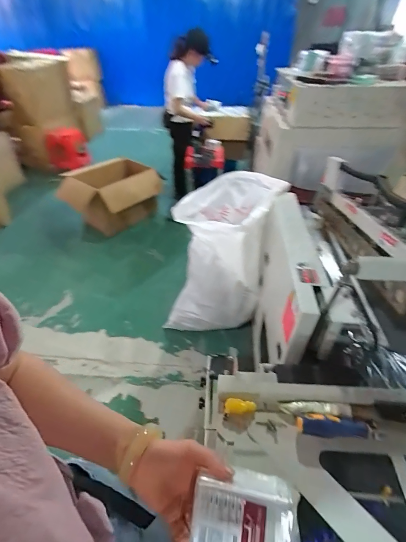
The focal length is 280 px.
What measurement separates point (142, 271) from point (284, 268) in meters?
1.30

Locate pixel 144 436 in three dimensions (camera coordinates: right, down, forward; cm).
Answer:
(-7.3, 20.7, 35.2)

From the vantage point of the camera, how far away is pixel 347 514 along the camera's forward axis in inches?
15.05

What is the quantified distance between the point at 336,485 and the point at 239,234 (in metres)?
0.77

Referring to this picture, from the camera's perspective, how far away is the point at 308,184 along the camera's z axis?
160.6cm

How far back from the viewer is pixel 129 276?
2125 millimetres

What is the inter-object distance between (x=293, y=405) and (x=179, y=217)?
0.84 metres

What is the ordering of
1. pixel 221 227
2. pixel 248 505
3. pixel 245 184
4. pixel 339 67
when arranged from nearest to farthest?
1. pixel 248 505
2. pixel 221 227
3. pixel 245 184
4. pixel 339 67

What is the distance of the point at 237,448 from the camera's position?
1.472 ft

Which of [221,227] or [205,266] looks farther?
[205,266]

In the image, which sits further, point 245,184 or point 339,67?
point 339,67

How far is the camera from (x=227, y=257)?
1.18 m

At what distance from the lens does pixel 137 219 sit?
7.003ft

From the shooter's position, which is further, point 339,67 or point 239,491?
point 339,67

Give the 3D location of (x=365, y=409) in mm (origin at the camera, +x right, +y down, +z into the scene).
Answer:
(277, 236, 480)

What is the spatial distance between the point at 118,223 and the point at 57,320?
2.860 feet

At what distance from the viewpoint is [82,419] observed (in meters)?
0.34

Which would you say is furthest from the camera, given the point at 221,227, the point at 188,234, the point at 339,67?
the point at 188,234

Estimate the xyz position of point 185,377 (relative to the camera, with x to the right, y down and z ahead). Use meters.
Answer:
(-0.086, 0.529, 1.398)

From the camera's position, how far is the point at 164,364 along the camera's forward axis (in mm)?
1467

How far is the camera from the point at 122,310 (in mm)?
1765

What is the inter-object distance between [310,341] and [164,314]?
1.08 meters

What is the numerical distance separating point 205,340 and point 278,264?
0.66 m
